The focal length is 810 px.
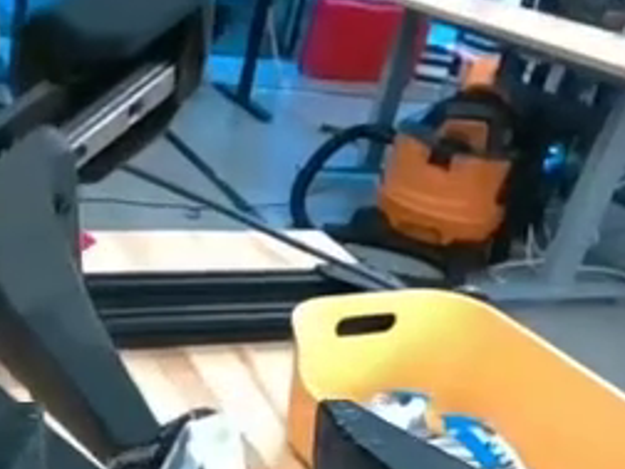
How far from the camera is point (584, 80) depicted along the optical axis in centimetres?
335.7

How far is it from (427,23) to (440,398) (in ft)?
10.59

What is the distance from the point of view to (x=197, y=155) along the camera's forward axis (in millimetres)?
3523

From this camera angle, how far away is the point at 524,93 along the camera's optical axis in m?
3.36

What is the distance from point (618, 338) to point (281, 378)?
258.7cm

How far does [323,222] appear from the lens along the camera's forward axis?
3.16 metres

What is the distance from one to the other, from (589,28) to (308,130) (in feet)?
4.47

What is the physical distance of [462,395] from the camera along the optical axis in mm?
518

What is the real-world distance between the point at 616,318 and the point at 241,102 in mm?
2182

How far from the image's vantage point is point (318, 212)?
10.650ft

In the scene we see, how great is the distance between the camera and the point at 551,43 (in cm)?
276.0

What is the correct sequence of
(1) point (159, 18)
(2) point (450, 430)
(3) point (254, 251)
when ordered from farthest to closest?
(3) point (254, 251) > (2) point (450, 430) > (1) point (159, 18)

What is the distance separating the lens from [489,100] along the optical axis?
3.25 m

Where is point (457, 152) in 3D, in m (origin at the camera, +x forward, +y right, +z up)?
(3.019, 0.478, 0.276)

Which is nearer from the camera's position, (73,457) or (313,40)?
(73,457)

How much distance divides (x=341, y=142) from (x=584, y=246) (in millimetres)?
995

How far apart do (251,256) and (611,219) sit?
3241mm

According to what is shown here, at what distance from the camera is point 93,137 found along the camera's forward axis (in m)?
0.18

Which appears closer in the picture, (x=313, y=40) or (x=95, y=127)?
(x=95, y=127)

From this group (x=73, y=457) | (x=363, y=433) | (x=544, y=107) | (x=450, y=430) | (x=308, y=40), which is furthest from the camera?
(x=308, y=40)

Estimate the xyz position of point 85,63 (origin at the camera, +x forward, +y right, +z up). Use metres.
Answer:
(0.171, -0.049, 0.037)

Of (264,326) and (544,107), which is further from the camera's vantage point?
(544,107)

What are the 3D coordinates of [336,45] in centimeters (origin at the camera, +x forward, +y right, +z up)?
(487.0, 10.4, 106.7)
